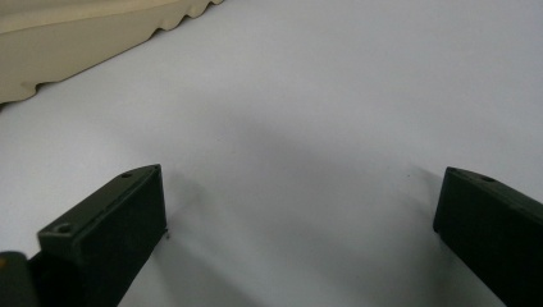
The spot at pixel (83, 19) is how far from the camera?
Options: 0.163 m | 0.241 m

0.163 m

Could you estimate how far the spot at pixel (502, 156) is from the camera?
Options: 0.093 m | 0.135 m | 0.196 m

0.135 m

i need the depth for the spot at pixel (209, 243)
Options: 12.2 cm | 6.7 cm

12.2 cm

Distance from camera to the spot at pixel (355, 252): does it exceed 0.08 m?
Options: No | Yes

Yes

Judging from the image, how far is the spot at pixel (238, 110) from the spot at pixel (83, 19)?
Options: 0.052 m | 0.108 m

0.108 m

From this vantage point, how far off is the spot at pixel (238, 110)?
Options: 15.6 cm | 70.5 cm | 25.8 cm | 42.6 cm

15.6 cm

